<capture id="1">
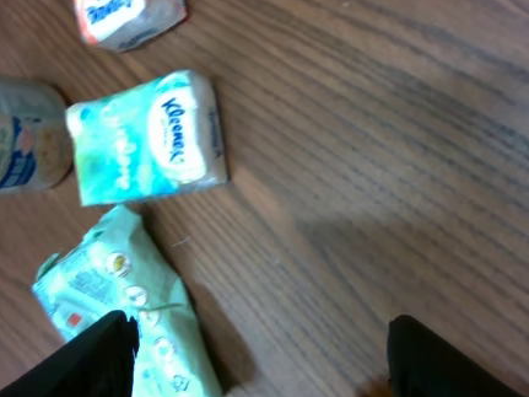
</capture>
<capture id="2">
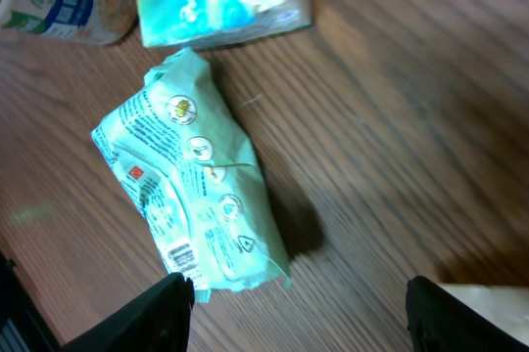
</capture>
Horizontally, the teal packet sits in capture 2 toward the left.
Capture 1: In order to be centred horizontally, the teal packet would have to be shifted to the right.
